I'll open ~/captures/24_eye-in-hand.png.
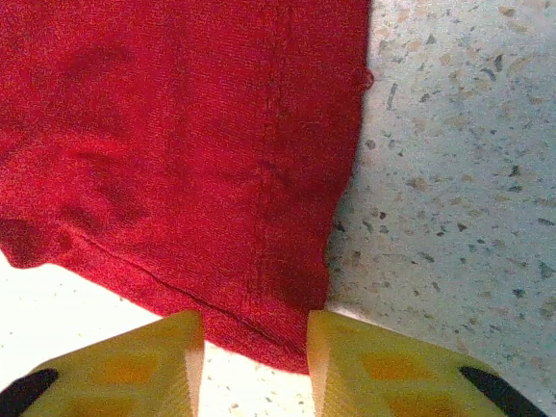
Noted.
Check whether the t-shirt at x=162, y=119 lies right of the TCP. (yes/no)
no
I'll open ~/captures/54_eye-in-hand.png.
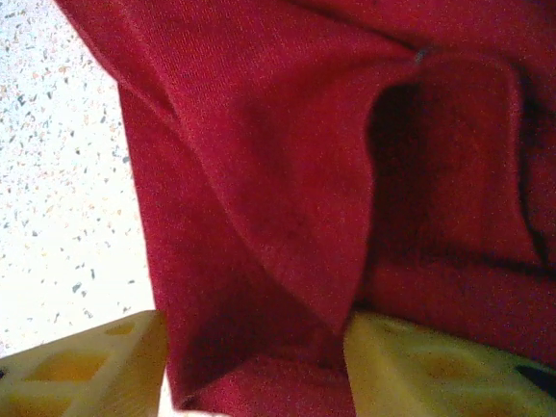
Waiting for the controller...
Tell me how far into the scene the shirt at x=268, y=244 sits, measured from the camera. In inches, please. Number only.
4
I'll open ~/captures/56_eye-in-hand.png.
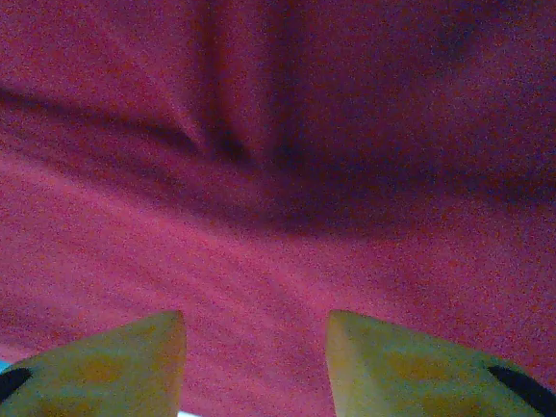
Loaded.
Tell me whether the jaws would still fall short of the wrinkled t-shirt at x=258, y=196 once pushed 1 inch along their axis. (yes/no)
yes
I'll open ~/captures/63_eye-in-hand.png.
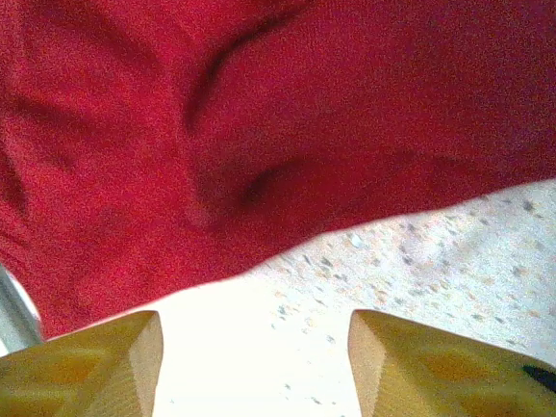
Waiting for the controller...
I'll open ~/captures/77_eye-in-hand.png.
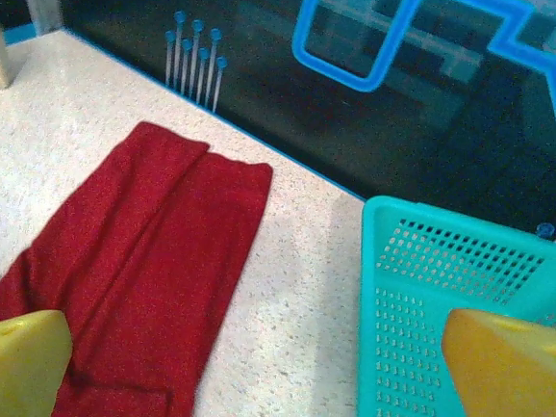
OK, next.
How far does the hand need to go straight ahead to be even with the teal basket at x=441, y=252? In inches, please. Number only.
11
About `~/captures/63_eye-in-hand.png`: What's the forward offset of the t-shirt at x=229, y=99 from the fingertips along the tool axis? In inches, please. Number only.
2
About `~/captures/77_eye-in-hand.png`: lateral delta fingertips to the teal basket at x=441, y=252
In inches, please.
right by 9
